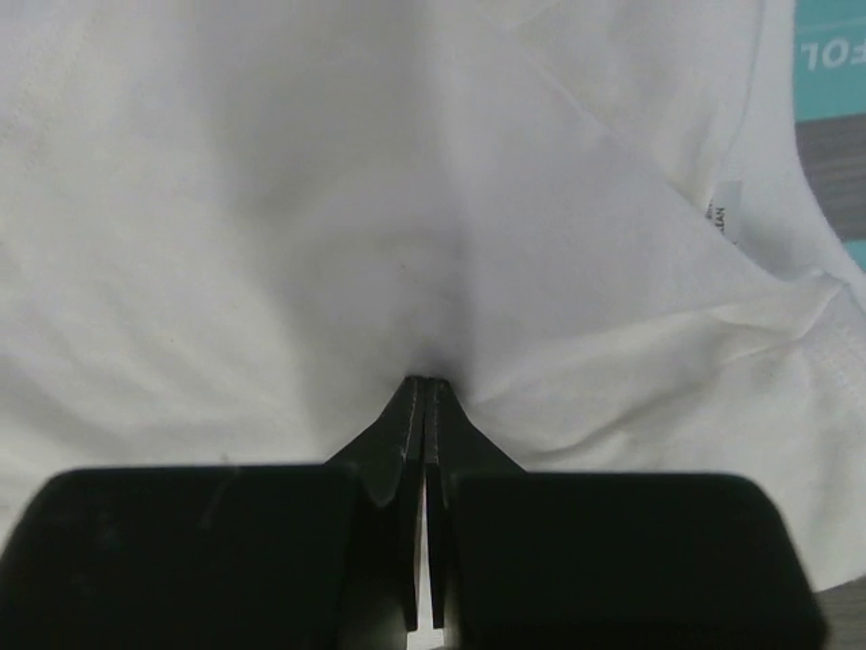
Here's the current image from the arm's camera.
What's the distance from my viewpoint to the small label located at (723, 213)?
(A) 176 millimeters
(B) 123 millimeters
B
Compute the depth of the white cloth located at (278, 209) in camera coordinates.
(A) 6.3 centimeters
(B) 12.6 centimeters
B
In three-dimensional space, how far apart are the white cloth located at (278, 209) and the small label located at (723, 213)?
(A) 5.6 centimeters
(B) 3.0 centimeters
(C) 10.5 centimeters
C
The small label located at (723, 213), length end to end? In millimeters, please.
12 millimeters
